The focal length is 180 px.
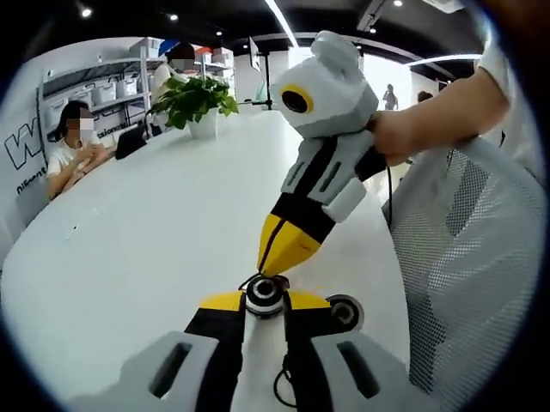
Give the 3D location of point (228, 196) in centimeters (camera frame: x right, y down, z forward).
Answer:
(-7.3, -2.0, 30.3)

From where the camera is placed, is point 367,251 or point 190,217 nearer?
point 367,251

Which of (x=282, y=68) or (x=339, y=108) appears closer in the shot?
(x=339, y=108)

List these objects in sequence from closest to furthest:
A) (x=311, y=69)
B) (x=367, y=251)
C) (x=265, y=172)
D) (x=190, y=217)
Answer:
(x=311, y=69) < (x=367, y=251) < (x=190, y=217) < (x=265, y=172)

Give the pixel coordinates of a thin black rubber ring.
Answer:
(247,280)

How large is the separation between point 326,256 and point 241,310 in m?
0.136

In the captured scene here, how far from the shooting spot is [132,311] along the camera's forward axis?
0.126m

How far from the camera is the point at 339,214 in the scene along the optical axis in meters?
0.115

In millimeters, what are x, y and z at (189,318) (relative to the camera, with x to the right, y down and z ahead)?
(-76, 102, 133)

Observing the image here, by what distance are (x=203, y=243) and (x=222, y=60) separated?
4577mm

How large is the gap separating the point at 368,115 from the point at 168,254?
0.835ft

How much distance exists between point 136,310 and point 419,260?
1.075ft

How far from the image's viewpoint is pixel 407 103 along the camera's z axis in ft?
11.510

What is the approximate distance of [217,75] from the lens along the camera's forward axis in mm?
3408

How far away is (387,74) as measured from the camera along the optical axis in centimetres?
331.0

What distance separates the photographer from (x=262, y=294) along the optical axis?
5.49 inches

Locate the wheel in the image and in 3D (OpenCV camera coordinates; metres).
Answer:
(265, 296), at (-0.005, 0.072, 0.138)

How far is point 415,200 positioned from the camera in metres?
0.203

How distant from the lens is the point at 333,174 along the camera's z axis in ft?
0.418
